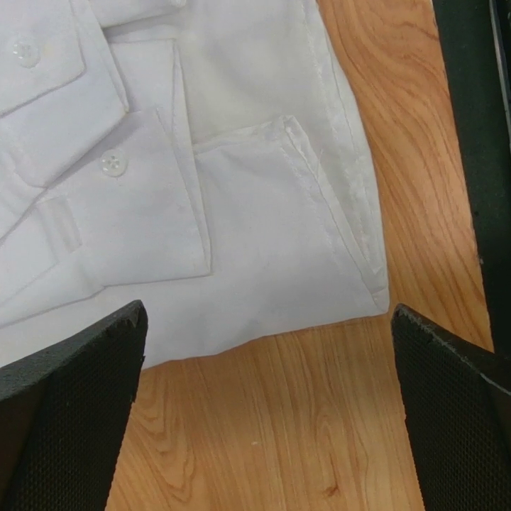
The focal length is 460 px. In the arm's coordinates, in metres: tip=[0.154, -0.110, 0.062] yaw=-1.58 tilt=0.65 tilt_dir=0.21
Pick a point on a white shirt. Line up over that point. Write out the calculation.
White shirt: at (25, 160)
Spot straight below the gripper: (292, 269)
Error right in the image ≈ -0.125 m
Error up in the image ≈ 0.047 m
Image right, in the arm's axes = (cos(yaw), sin(yaw)) = (cos(-1.58), sin(-1.58)) = (-0.009, -1.000)
Image up, in the arm's axes = (-sin(yaw), cos(yaw)) = (1.000, -0.009)
Move = error right × image right + error up × image up = -0.125 × (-0.009, -1.000) + 0.047 × (1.000, -0.009) = (0.048, 0.125) m
New position = tip + move = (0.154, -0.110) + (0.048, 0.125) = (0.202, 0.015) m
Distance to move = √(0.048² + 0.125²) = 0.134 m
Lined up already (within 0.02 m)? 0.134 ≥ 0.02, so no
